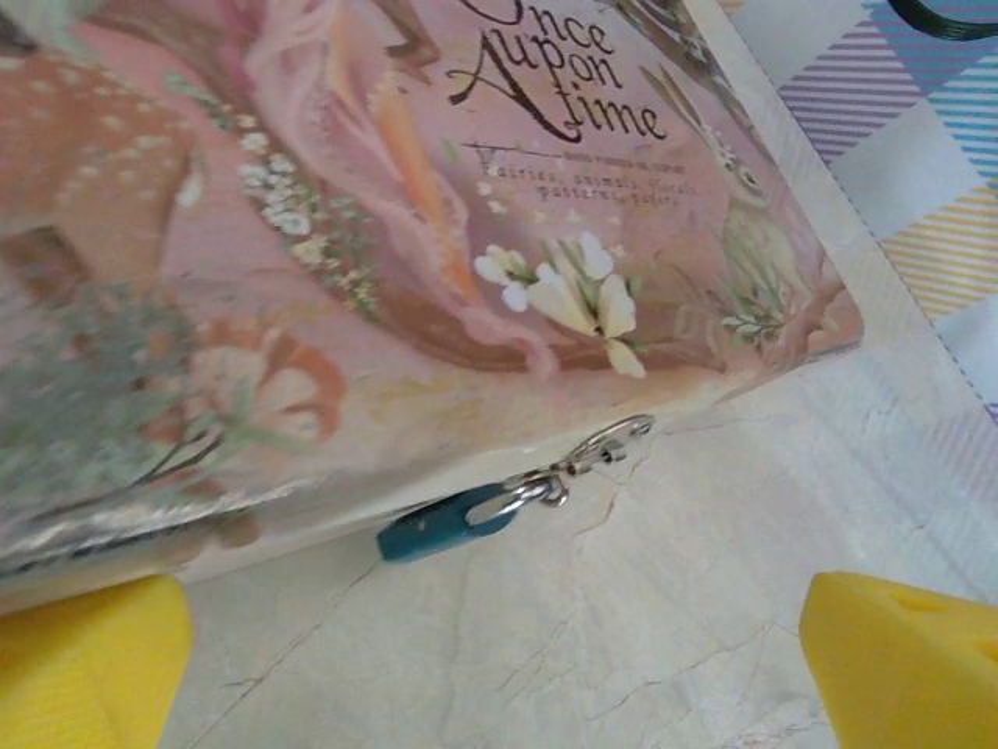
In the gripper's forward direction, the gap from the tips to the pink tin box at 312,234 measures 0.7 inches.
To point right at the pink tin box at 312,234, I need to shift 1.0 inches left and 2.1 inches up.
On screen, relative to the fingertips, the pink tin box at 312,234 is higher.
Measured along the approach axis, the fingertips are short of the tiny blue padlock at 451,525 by 1.4 inches.
